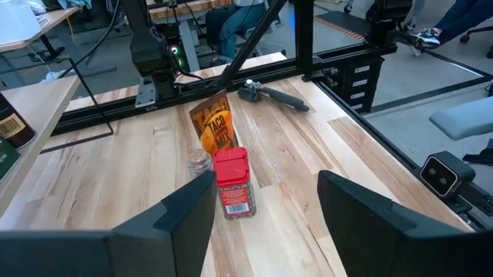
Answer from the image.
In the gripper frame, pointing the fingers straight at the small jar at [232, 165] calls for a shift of 3.2 cm left and 8.7 cm down.
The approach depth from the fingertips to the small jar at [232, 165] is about 19.9 cm.
